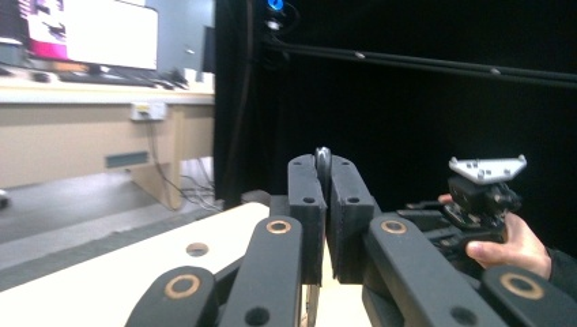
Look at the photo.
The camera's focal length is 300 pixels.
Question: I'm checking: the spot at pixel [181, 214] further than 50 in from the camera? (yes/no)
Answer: yes

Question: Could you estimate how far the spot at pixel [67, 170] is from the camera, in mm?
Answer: Roughly 1317 mm.

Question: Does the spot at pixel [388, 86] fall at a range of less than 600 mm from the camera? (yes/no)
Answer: no

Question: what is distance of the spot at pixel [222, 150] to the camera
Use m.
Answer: Roughly 1.617 m.

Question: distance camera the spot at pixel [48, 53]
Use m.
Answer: Its depth is about 1.384 m.

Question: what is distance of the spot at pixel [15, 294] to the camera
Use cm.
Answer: Estimated at 41.4 cm.

